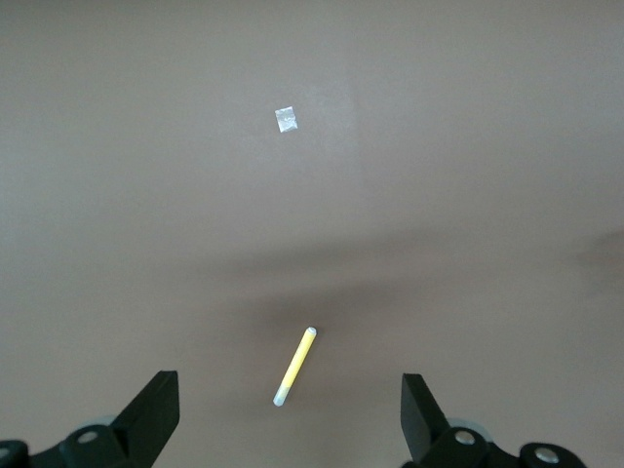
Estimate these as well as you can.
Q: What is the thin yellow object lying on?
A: On the plain greyish-brown surface.
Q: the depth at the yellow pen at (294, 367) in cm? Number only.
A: 55.6
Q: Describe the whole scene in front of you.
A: I'm looking at a plain, greyish-brown surface with some soft shadows across it. A thin yellow stick with pale ends, which may be a pen or marker, lies near my open black gripper fingers, and a small silvery scrap lies further away.
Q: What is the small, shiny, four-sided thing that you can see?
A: It looks like a small silvery-white scrap, perhaps a piece of tape or foil.
